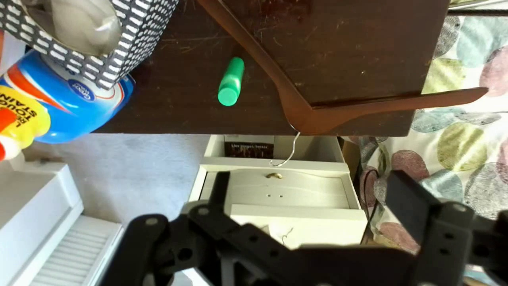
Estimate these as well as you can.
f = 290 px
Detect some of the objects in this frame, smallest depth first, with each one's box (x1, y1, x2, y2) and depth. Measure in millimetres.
green plastic bottle: [218, 57, 244, 106], 325 mm
brown wooden hanger: [198, 0, 488, 135], 450 mm
cream wooden cabinet: [0, 154, 123, 286], 1494 mm

